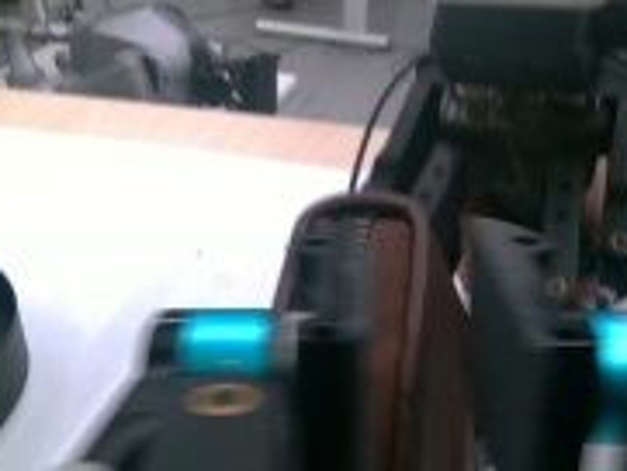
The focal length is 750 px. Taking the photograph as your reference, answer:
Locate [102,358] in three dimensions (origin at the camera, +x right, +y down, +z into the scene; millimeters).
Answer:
(-96, 57, 346)

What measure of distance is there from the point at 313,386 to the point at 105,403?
0.855 ft

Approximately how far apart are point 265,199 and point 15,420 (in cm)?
21.4

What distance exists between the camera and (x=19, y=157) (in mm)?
517

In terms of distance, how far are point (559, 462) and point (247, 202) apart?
394 millimetres

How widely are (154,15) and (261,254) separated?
5.447 feet

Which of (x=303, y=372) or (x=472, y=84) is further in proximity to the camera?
(x=472, y=84)

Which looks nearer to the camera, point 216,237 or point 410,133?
point 410,133

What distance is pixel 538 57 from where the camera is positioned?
203mm

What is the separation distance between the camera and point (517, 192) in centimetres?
22.9

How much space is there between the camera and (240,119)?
0.610 meters

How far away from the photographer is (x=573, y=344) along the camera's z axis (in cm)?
8.2

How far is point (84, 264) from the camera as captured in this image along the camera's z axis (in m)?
0.409

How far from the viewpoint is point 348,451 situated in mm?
83

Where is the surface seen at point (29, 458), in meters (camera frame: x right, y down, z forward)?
(-0.111, 0.088, 0.293)

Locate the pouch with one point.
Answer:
[420,382]

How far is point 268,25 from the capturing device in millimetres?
2725

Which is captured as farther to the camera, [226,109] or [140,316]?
[226,109]
